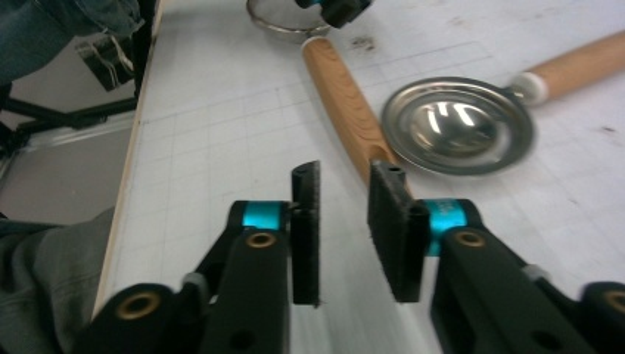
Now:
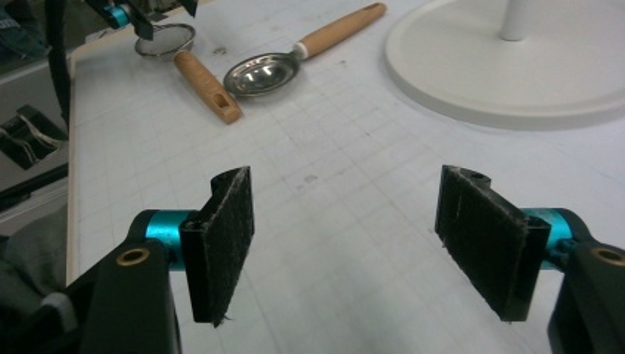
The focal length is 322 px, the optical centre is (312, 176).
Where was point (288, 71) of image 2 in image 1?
[503, 132]
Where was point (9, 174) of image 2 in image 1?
[93, 92]
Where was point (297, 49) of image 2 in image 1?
[522, 84]
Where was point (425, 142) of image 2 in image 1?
out of view
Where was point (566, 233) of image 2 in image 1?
on the gripper
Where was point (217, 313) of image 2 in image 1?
on the gripper
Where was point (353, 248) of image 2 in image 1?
out of view
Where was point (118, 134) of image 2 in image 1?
[194, 161]
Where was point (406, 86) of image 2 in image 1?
out of view
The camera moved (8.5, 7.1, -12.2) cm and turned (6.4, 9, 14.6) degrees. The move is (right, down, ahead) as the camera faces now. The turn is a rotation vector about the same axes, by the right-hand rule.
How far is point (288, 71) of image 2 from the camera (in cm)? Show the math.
In image 1: (503, 132)
Lens distortion: small
Corrected for the turn = (503, 132) rotated by (-6.4, -9, -14.6) degrees = (427, 133)
Disparity in x = 427 - 288 = 139 px
Pixels from centre = 427 - 312 = 115 px
Depth = (focal length * move right - pixels from centre * move ahead) / disparity = (322 * 8.5 - 115 * (-12.2)) / 139 = (2737 - (-1403)) / 139 = 4140 / 139 = 29.8 cm
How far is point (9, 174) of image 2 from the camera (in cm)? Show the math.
In image 1: (93, 92)
Lens distortion: small
Corrected for the turn = (93, 92) rotated by (-6.4, -9, -14.6) degrees = (2, 192)
Disparity in y = 192 - 174 = 18 px
Pixels from centre = 192 - 176 = 16 px
Depth = (focal length * move down - pixels from centre * move ahead) / disparity = (322 * 7.1 - 16 * (-12.2)) / 18 = (2286.2 - (-195.2)) / 18 = 2481.4 / 18 = 137.9 cm
